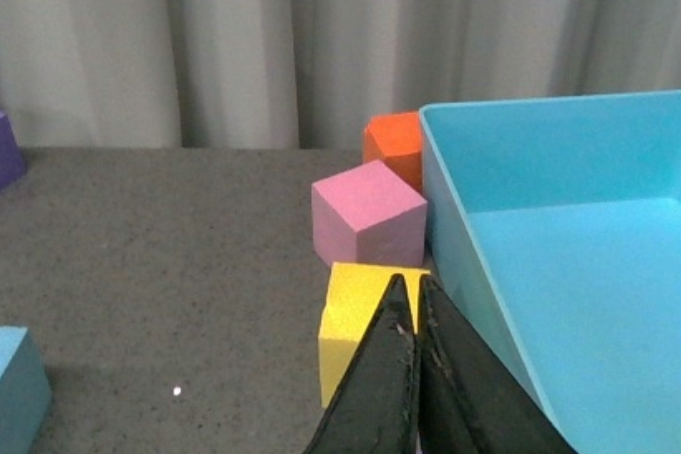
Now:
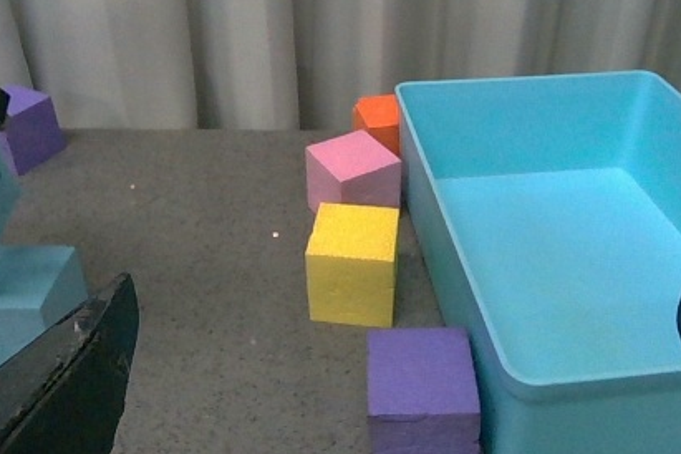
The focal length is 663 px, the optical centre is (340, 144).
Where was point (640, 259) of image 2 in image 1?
out of view
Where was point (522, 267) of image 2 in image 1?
[574, 331]
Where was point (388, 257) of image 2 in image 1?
hidden
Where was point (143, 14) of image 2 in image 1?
[115, 17]
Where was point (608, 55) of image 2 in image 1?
[657, 68]
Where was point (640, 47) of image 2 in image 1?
out of view
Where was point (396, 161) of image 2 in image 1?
[422, 202]
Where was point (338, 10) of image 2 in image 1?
[345, 11]
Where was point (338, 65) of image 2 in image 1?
[344, 73]
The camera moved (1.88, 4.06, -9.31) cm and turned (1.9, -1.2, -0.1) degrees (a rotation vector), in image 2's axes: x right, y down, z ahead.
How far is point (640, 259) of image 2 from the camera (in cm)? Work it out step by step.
Match in image 1: out of view, so can't triangulate
Depth by eye ≈ 51.9 cm
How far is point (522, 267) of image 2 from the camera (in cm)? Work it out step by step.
Match in image 1: (574, 331)
Lens distortion: small
Without the rotation = (574, 331) rotated by (-1.9, 1.2, 0.1) degrees = (592, 357)
Disparity in y = 357 − 267 = 90 px
Pixels from centre = 357 − 144 = 213 px
Depth = (focal length × move down − pixels from centre × move ahead) ÷ disparity = (663 × 4.06 − 213 × (-9.31)) ÷ 90 = (2691.78 − (-1983.03)) ÷ 90 = 4674.81 ÷ 90 = 51.9 cm
